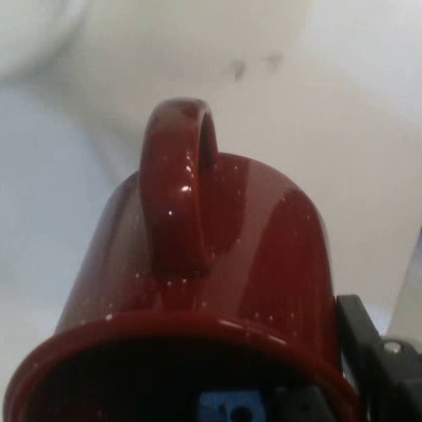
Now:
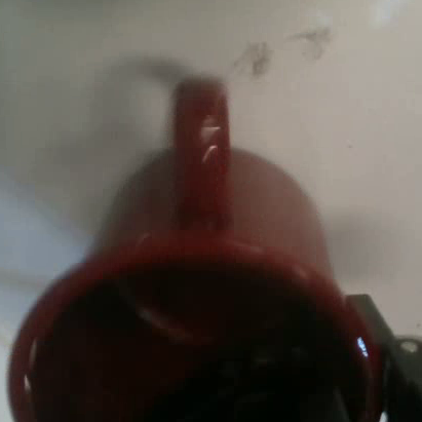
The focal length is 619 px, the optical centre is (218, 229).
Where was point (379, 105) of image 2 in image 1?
[313, 104]
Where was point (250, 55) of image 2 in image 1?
[233, 67]
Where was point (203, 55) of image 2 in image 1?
[204, 65]
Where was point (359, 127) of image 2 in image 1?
[301, 118]
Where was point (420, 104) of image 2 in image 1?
[338, 104]
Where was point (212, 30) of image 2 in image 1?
[210, 50]
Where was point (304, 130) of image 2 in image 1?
[266, 118]
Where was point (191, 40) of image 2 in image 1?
[197, 55]
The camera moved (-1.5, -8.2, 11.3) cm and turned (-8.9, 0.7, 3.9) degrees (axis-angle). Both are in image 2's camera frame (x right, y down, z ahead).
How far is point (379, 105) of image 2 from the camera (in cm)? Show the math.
Same point in image 1: (313, 104)
Lens distortion: small
With the camera's turn undone = (313, 104) rotated by (8.9, -0.7, -3.9) degrees = (297, -6)
Shift in y = -6 - 105 = -111 px
Pixels from centre = -6 - 229 = -235 px
Depth = (focal length · move down - pixels from centre · move ahead) / shift = (619 · (-8.2) - (-235) · 11.3) / (-111) = (-5075.8 - (-2655.5)) / (-111) = -2420.3 / (-111) = 21.8 cm
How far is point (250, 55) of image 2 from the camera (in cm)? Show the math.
Same point in image 1: (233, 67)
Lens distortion: small
With the camera's turn undone = (233, 67) rotated by (8.9, -0.7, -3.9) degrees = (211, -41)
Shift in y = -41 - 55 = -96 px
Pixels from centre = -41 - 229 = -270 px
Depth = (focal length · move down - pixels from centre · move ahead) / shift = (619 · (-8.2) - (-270) · 11.3) / (-96) = (-5075.8 - (-3051)) / (-96) = -2024.8 / (-96) = 21.1 cm
